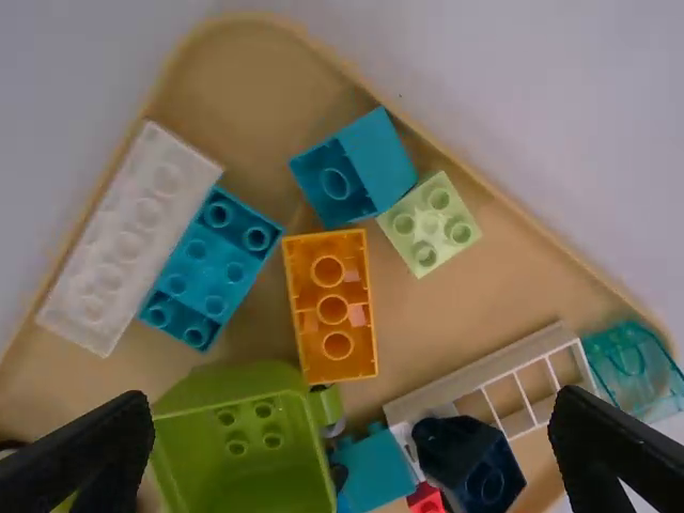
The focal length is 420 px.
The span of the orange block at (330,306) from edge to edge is 3 cm.
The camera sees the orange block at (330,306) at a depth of 17 cm.
